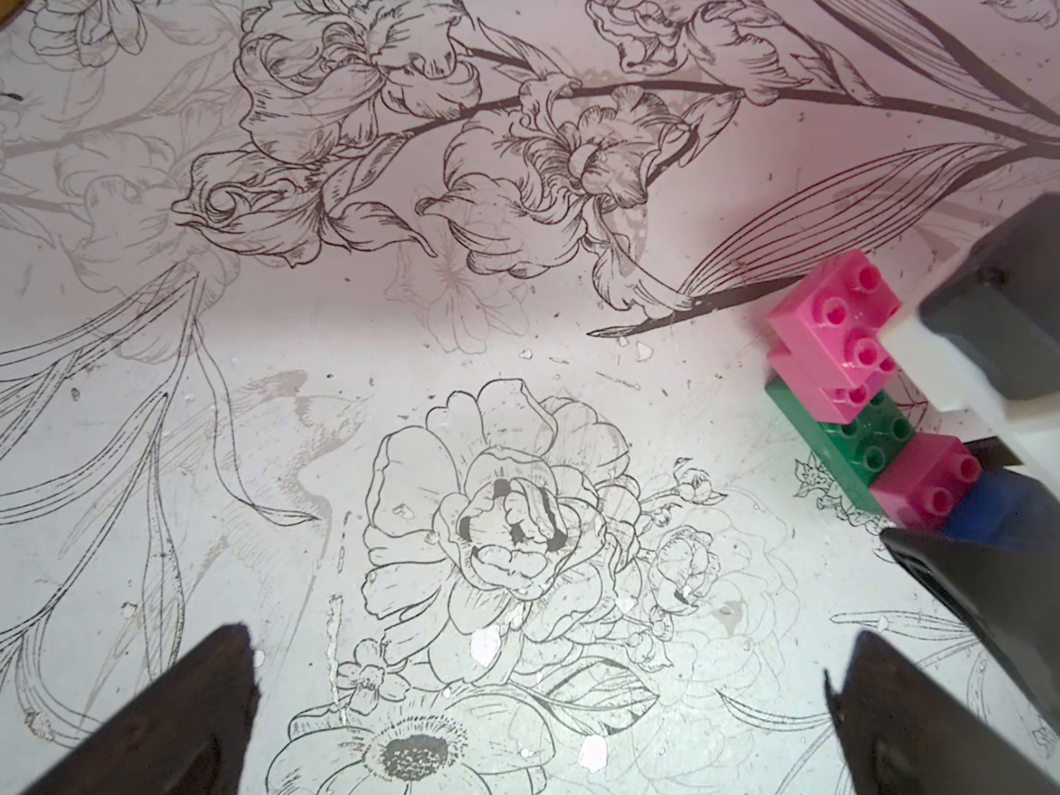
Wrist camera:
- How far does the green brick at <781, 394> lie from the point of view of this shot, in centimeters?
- Around 24 cm
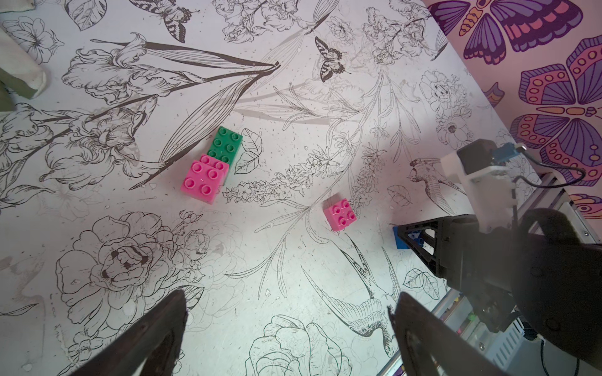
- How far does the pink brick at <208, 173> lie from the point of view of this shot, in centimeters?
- Around 21 cm
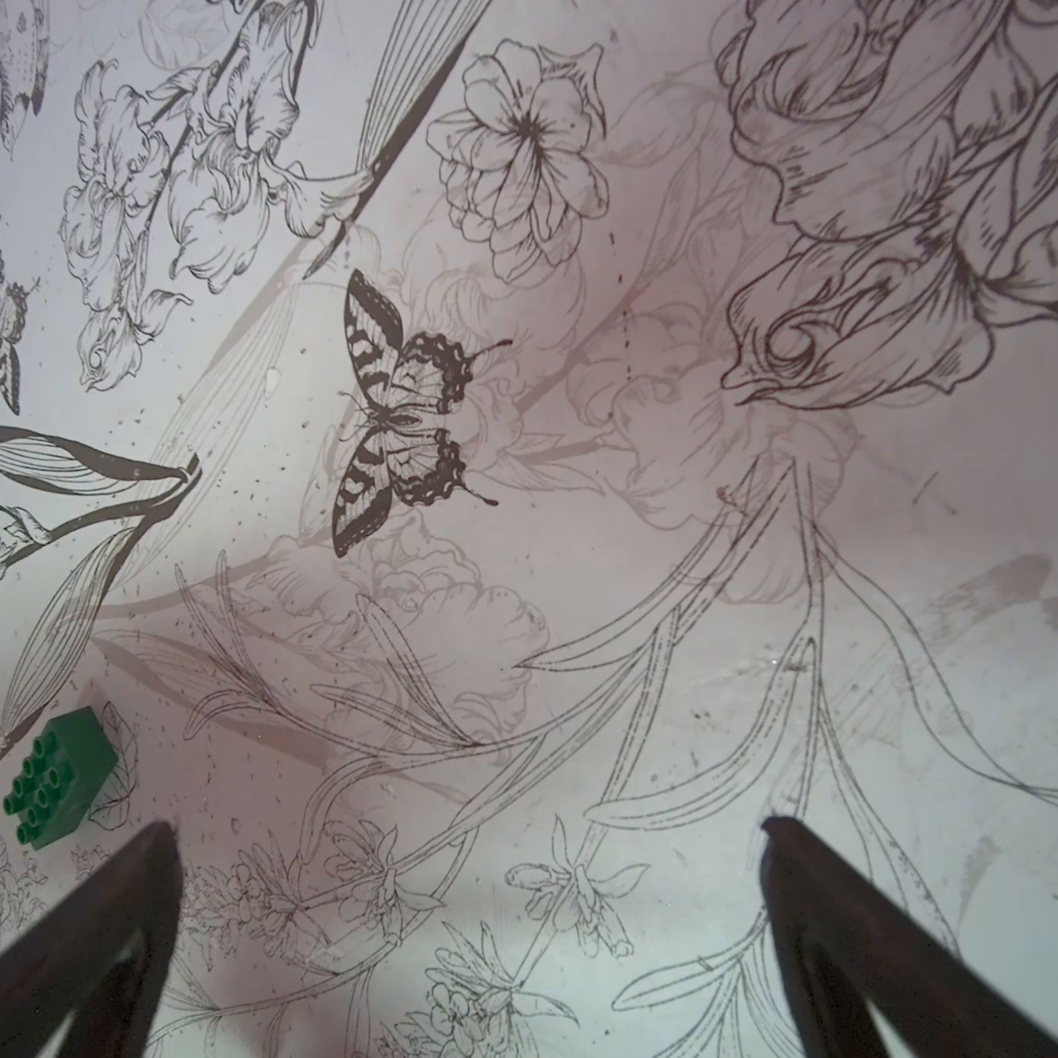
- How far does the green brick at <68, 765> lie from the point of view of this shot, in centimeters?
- Around 28 cm
